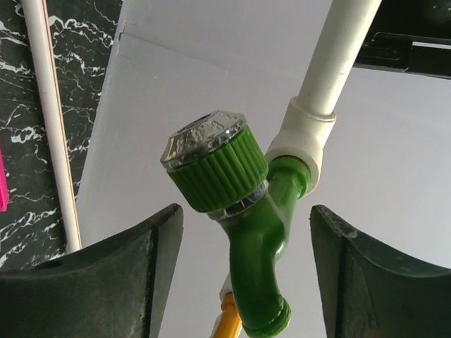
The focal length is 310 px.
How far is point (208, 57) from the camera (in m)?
0.623
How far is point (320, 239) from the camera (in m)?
0.122
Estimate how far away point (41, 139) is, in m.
0.494
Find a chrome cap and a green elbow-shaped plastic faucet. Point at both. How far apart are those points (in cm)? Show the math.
Chrome cap: at (197, 140), depth ≈ 10.9 cm
Green elbow-shaped plastic faucet: at (244, 190), depth ≈ 11.5 cm
Gap across the image ≈ 2.4 cm
Depth gap = 11.5 - 10.9 = 0.6 cm
Straight-line distance = sqrt(gap across the image^2 + depth gap^2) = sqrt(2.4^2 + 0.6^2) = 2.5 cm
